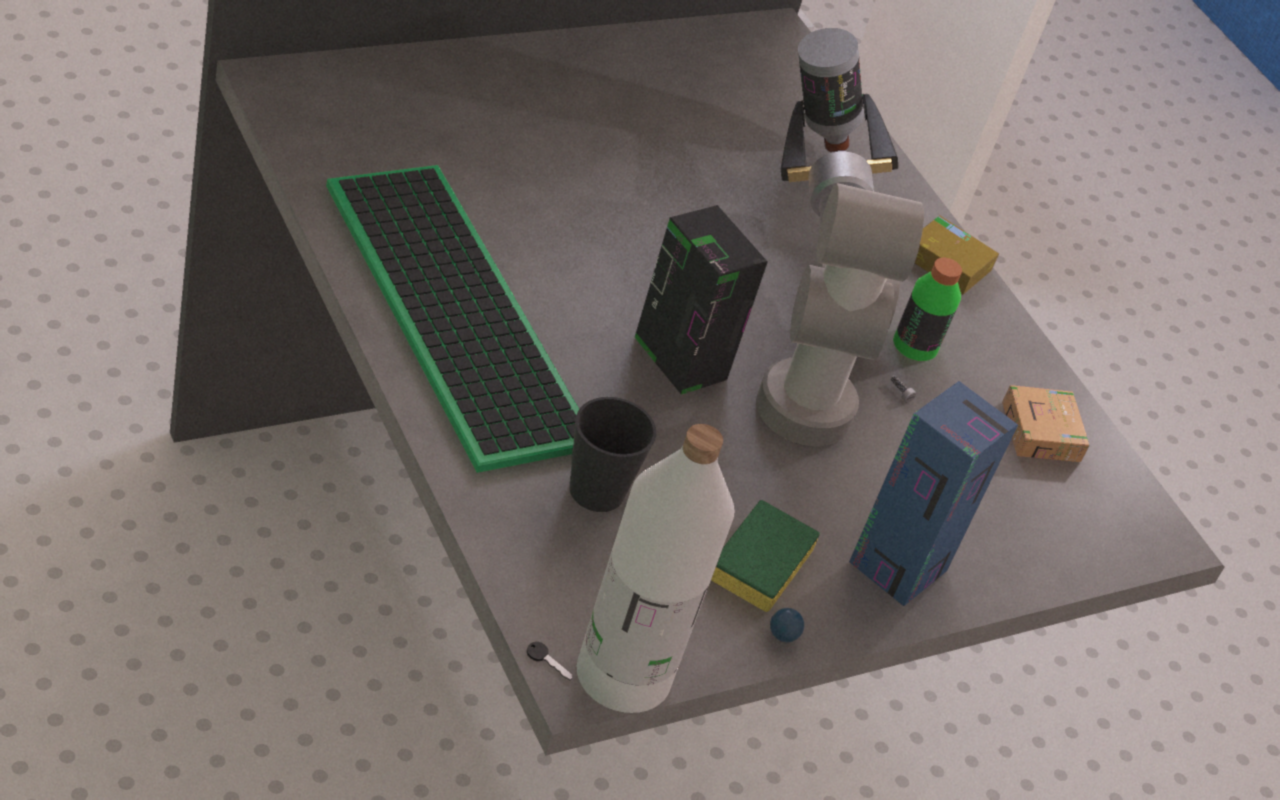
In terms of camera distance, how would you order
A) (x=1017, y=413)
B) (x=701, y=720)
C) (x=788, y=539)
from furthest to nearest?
1. (x=701, y=720)
2. (x=1017, y=413)
3. (x=788, y=539)

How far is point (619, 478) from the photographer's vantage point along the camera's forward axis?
2.006m

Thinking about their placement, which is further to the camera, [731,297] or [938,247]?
[938,247]

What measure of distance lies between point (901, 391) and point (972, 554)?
222 mm

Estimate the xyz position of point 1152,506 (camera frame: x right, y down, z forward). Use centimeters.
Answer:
(53.8, 11.2, 222.4)

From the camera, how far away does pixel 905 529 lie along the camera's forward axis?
199.9cm

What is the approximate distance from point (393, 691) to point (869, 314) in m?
0.892

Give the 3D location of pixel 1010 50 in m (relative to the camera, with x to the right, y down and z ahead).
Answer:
(0.549, -0.518, 3.137)

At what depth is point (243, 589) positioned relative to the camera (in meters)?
2.696

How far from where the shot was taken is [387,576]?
9.061 ft

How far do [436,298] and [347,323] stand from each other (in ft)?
0.319

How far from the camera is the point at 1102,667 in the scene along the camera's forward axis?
9.588 feet

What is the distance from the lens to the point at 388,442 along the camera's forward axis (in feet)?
9.615

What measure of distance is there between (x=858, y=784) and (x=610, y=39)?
0.987 meters

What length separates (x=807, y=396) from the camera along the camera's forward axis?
2.154 meters

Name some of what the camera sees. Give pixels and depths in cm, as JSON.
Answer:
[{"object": "keyboard", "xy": [458, 317], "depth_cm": 217.4}, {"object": "ball", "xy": [787, 625], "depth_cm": 195.9}]

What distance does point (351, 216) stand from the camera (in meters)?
2.253

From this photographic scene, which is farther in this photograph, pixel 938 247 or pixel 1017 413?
pixel 938 247
